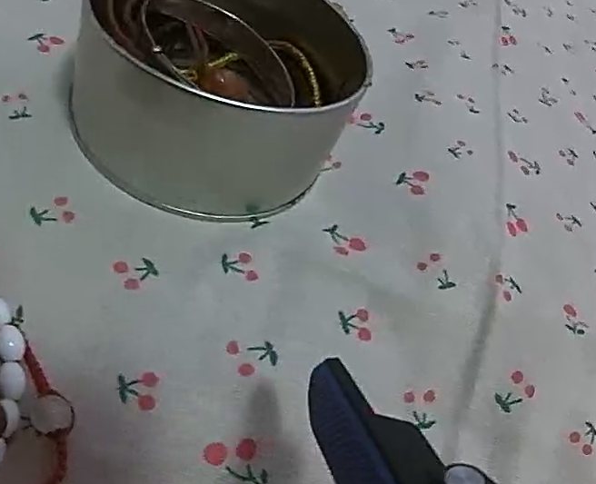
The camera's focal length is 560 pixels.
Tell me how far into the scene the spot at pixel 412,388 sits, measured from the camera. The spot at pixel 412,388 sits about 6 inches away.
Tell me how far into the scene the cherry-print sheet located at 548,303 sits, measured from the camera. The cherry-print sheet located at 548,303 sits about 7 inches away.
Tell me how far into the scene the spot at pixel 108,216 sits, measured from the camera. The spot at pixel 108,216 sits about 6 inches away.
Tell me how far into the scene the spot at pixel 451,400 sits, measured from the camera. The spot at pixel 451,400 sits about 6 inches away.
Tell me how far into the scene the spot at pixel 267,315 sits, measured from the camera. The spot at pixel 267,315 sits about 6 inches away.
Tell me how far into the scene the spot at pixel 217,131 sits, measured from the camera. The spot at pixel 217,131 sits about 6 inches away.
